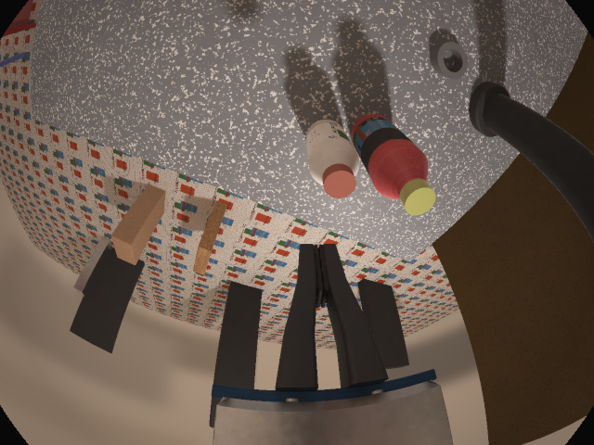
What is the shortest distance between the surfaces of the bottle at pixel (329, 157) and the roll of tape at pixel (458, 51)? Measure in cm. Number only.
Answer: 16
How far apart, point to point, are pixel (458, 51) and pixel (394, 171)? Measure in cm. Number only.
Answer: 20
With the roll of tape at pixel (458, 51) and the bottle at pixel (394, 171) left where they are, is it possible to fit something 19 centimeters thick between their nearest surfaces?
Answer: No
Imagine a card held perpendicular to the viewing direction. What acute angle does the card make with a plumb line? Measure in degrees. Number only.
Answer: 46
